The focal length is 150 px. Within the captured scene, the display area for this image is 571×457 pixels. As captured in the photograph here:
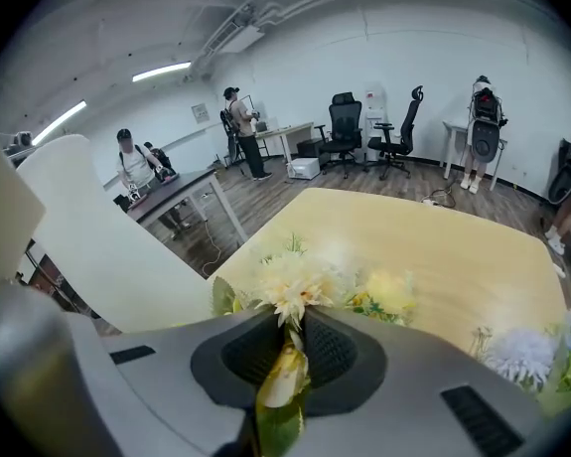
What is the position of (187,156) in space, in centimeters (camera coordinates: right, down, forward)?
(-319.3, -233.2, 417.9)

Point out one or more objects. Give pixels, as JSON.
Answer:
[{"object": "cream bloom", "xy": [290, 285]}]

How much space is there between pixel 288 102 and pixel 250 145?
163.9cm

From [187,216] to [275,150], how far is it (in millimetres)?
2966

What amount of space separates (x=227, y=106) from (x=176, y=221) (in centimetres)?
214.6

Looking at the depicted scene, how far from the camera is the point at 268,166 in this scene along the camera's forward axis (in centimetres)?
370.8

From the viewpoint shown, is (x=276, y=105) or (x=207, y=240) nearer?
(x=207, y=240)

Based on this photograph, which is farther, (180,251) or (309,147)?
(309,147)

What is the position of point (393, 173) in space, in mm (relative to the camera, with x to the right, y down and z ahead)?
(1675, -869, 1964)

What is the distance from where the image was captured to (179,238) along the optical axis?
209.6 centimetres

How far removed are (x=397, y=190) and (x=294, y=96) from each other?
299.8 centimetres

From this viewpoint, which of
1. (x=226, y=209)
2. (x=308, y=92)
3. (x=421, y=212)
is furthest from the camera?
(x=308, y=92)

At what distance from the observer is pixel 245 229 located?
1815mm

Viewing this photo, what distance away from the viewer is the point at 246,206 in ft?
7.556

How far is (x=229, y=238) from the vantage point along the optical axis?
176.5 cm

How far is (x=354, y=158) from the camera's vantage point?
95.09 inches

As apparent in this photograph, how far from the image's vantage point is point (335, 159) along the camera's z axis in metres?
2.844

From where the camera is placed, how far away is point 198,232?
2049 millimetres
